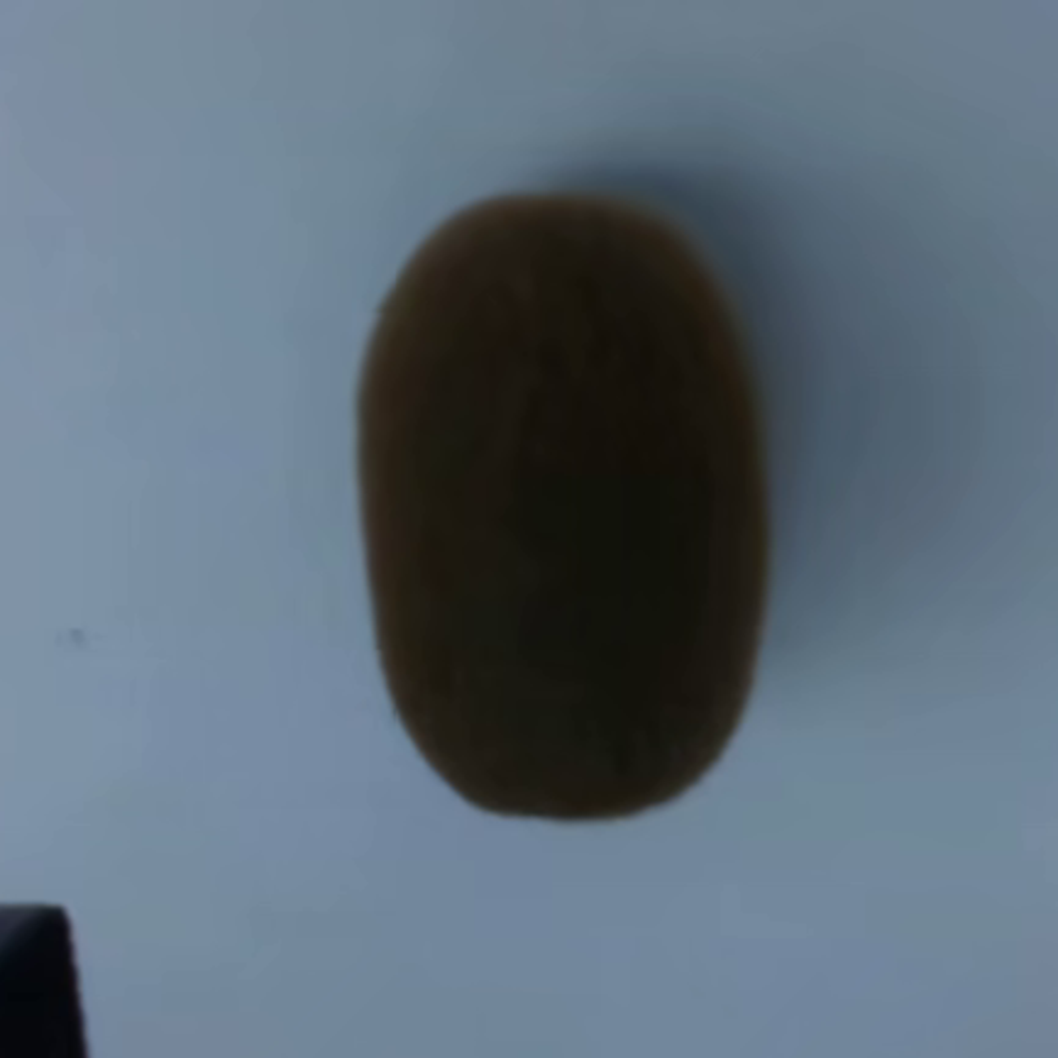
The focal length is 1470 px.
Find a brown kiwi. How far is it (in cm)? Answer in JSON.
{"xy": [565, 502], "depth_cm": 17.9}
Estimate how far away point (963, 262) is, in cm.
20.5
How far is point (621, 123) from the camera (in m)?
0.207
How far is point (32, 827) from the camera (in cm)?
25.9
